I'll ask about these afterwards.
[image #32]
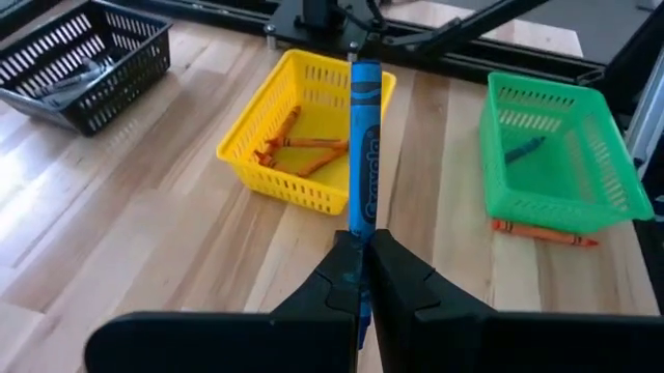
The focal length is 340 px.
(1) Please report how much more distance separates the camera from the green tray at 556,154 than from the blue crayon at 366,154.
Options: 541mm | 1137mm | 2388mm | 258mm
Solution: 258mm
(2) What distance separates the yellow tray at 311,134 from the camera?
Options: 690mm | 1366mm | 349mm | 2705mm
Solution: 349mm
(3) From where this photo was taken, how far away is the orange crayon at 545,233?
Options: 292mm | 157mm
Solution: 292mm
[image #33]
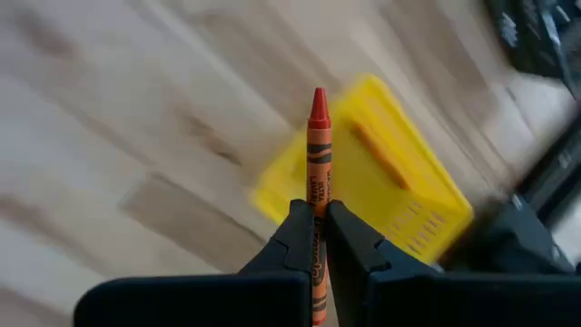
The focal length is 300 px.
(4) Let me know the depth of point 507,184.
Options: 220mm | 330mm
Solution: 330mm
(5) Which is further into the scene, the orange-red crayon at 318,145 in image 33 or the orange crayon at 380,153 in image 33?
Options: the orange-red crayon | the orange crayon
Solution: the orange crayon
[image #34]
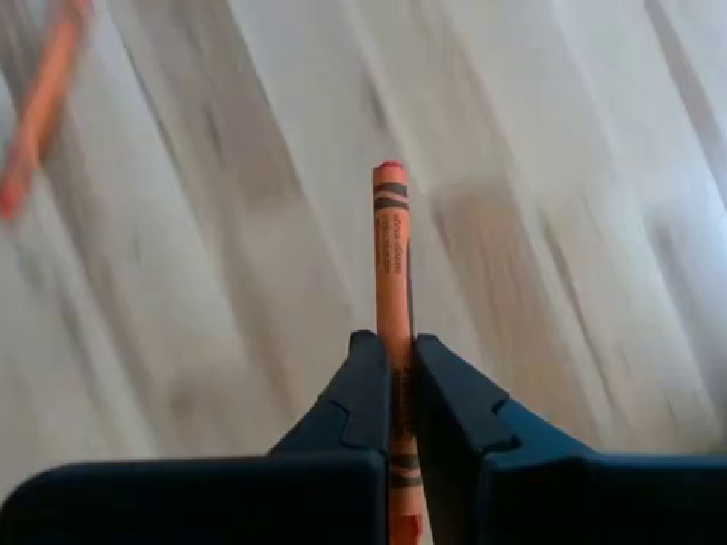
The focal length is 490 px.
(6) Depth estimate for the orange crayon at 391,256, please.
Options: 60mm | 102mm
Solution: 102mm
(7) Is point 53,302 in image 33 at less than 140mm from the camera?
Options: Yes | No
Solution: No
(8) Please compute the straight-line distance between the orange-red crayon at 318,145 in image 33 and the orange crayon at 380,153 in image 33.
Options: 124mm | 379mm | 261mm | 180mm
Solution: 180mm
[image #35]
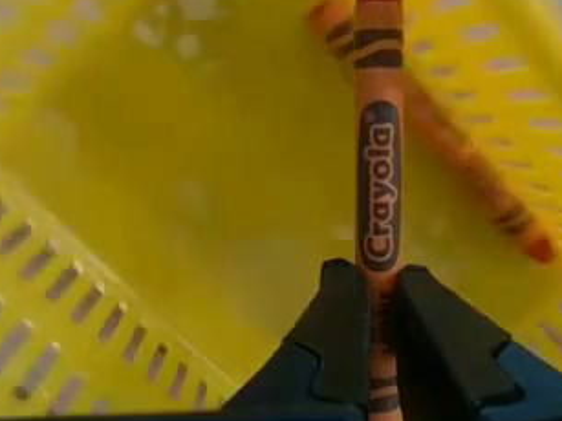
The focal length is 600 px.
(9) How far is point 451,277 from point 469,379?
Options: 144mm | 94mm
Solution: 94mm
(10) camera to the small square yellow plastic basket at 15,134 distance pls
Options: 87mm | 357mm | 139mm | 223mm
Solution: 139mm
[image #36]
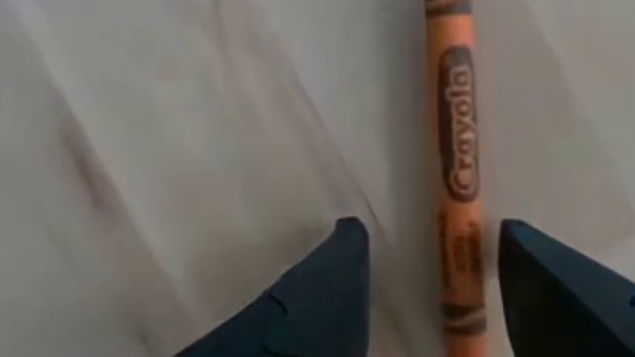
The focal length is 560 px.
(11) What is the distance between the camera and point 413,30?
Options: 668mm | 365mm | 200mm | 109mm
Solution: 109mm
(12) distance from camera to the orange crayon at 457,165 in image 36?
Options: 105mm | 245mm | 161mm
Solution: 105mm
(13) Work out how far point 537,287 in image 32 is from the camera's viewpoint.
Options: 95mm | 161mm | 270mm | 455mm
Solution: 270mm
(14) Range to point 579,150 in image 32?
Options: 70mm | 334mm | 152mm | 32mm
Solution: 334mm
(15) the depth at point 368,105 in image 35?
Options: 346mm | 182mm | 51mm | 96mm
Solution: 96mm
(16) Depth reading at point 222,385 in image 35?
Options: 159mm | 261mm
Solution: 159mm
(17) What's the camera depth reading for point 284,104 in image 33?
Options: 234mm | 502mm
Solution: 234mm
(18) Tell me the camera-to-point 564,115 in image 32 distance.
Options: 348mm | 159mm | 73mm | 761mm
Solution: 348mm
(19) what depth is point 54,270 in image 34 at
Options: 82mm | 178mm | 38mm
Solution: 178mm
